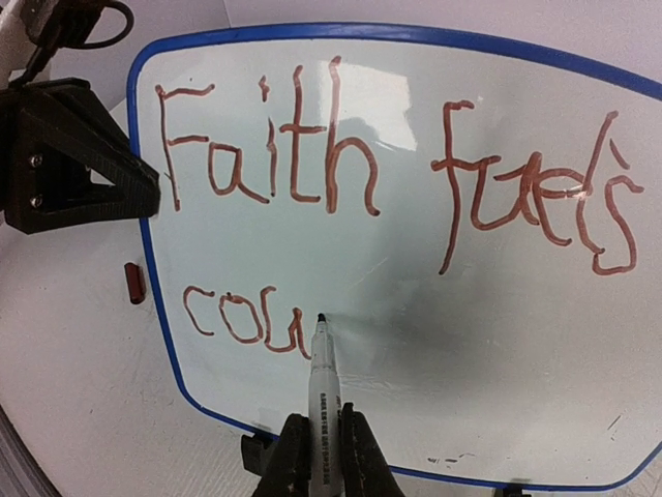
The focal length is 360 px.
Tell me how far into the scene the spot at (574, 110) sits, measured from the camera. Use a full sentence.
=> The spot at (574, 110) lies at roughly 3.3 inches from the camera.
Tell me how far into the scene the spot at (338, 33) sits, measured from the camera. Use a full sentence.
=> The spot at (338, 33) lies at roughly 3.8 inches from the camera.
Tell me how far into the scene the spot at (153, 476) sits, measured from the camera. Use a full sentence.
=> The spot at (153, 476) lies at roughly 8.0 inches from the camera.
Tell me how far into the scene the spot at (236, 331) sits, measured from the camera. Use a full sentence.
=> The spot at (236, 331) lies at roughly 6.4 inches from the camera.
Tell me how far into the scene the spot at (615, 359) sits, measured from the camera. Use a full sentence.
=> The spot at (615, 359) lies at roughly 4.3 inches from the camera.
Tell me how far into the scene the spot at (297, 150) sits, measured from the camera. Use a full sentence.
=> The spot at (297, 150) lies at roughly 4.6 inches from the camera.
